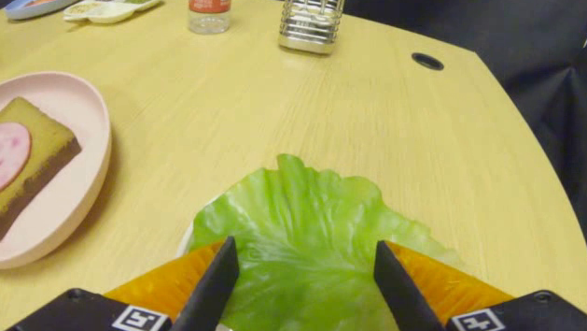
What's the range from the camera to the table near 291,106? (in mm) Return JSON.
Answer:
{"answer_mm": 288}
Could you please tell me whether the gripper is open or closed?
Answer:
It is open.
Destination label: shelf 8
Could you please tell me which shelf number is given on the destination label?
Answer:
Shelf 8.
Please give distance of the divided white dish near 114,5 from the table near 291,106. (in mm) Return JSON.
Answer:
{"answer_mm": 454}
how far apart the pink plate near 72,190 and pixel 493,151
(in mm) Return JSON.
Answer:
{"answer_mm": 390}
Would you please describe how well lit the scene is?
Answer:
Brightly and fairly evenly lit.
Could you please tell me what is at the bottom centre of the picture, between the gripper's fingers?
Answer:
It is a green, leafy piece of lettuce.
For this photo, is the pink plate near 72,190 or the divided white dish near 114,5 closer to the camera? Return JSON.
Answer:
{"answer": "pink plate"}
